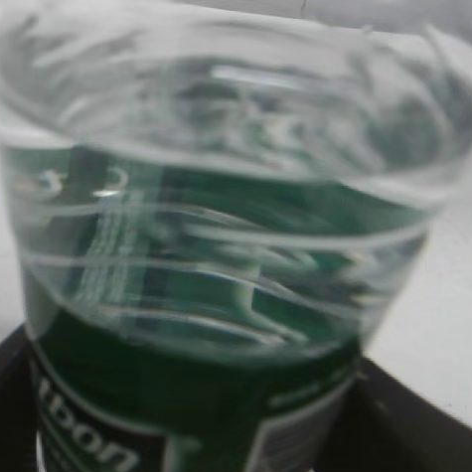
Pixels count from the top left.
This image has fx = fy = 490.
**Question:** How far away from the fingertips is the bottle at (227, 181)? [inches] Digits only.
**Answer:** 6.0

